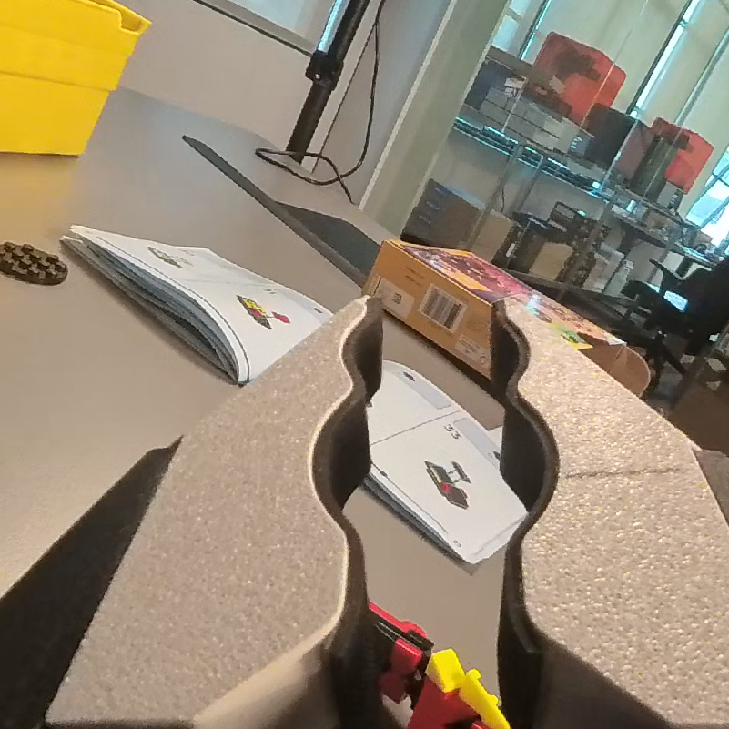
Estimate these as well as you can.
**Distance to the spot at pixel (x=237, y=143) exceeds distance to the spot at pixel (x=250, y=273) by how much?**
37.8 cm

**Estimate how far from the lens the spot at pixel (x=148, y=128) is.**
71.0 cm

**Which is closer: the spot at pixel (x=512, y=532), the spot at pixel (x=49, y=395)?**
The spot at pixel (x=49, y=395)

**Say how far the spot at pixel (x=237, y=143) is from the spot at pixel (x=67, y=678).**
81.1 cm

